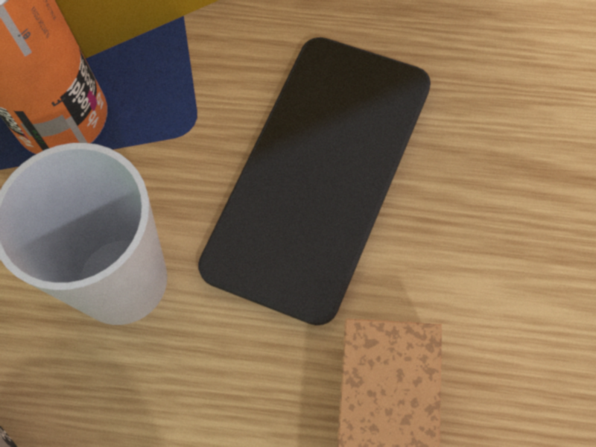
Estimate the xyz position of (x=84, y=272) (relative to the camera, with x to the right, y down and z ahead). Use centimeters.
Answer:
(-11.0, 2.5, 44.6)

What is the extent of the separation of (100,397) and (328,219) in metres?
0.144

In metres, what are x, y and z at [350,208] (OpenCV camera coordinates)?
(0.027, -0.008, 0.446)

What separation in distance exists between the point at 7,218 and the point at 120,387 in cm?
10.5

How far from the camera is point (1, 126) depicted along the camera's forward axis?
0.487 metres

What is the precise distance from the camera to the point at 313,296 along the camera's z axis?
429mm

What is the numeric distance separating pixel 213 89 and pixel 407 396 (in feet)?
0.696

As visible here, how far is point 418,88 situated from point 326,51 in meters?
0.056

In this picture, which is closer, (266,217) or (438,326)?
(438,326)

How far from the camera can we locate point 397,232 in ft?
1.471

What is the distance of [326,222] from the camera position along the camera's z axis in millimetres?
444

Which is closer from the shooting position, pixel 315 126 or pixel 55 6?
pixel 55 6

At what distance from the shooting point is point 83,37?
485 mm

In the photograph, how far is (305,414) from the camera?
415 mm

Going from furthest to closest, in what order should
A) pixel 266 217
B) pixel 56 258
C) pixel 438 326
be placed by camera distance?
pixel 266 217 → pixel 56 258 → pixel 438 326

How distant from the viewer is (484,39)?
490 mm

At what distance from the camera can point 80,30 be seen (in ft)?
1.571
